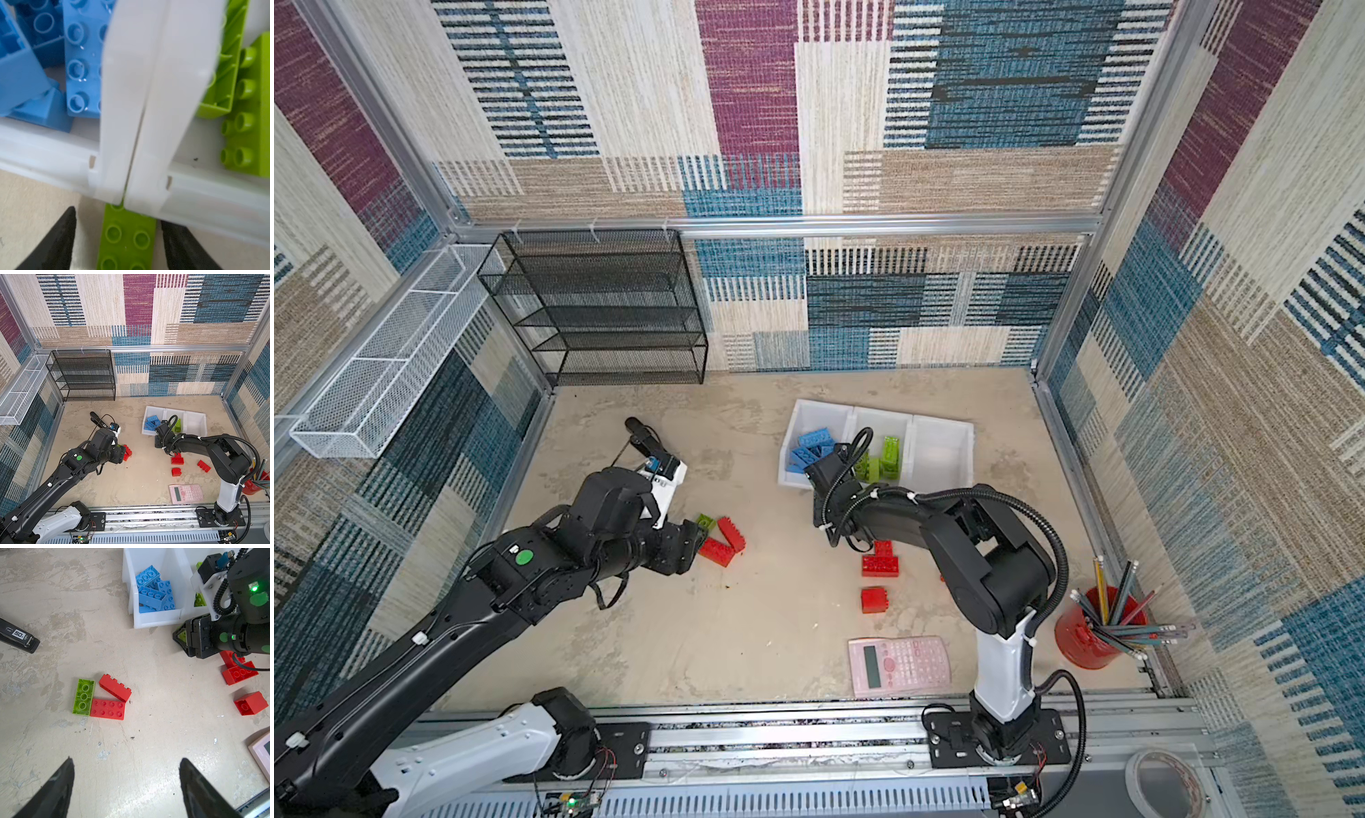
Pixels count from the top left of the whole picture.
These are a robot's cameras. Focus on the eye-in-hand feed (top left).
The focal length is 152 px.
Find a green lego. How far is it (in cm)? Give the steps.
Position in the image: (127, 236)
Endpoints: (101, 236), (154, 242)
Apparent span = sqrt((154 - 101)**2 + (242 - 236)**2) = 53 px
True span ~ 3.1 cm
Distance = focal length * true span / apparent span = 152 * 3.1 / 53 = 8.9 cm
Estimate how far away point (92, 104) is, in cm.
8.4
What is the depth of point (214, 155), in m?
0.095
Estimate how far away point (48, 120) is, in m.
0.078
